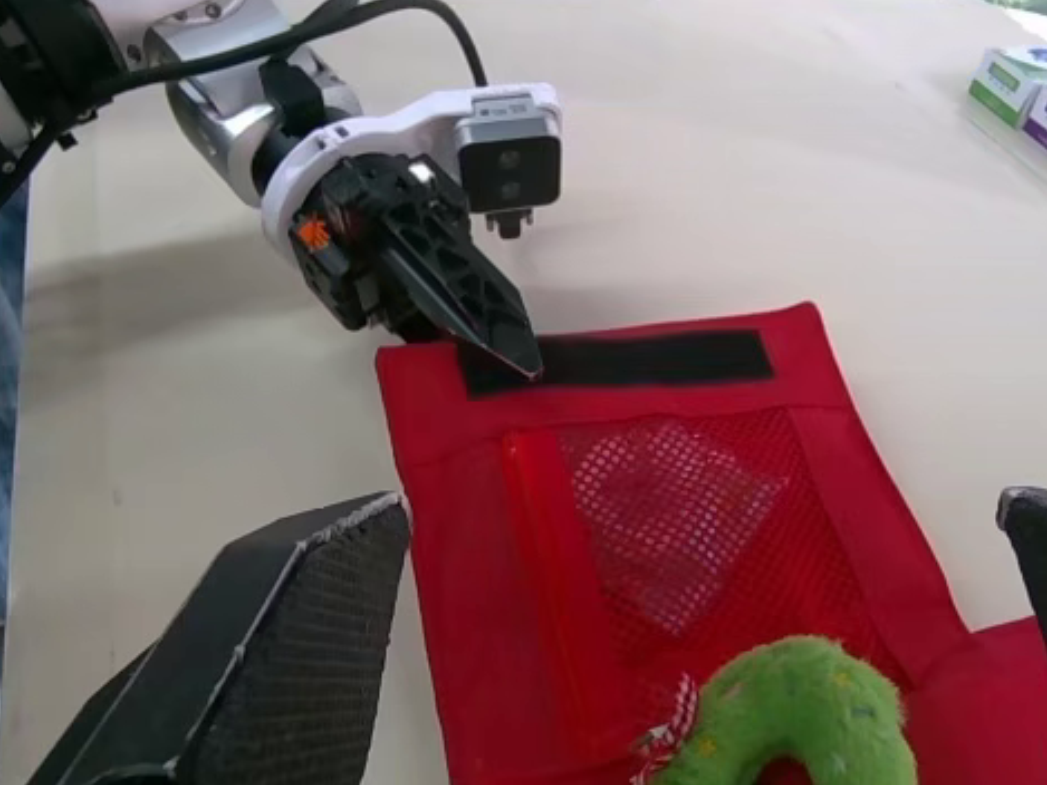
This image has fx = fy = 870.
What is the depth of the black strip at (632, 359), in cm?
36.9
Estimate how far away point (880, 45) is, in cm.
68.1
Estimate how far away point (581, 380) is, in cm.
34.2
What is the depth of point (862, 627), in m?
0.287
